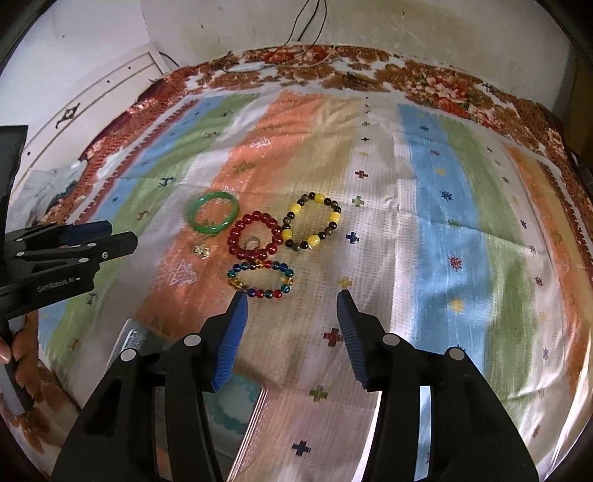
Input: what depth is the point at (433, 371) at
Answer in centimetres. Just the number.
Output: 6.1
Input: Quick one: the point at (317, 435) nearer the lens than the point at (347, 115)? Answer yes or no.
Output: Yes.
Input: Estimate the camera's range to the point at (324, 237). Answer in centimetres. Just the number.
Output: 26.3
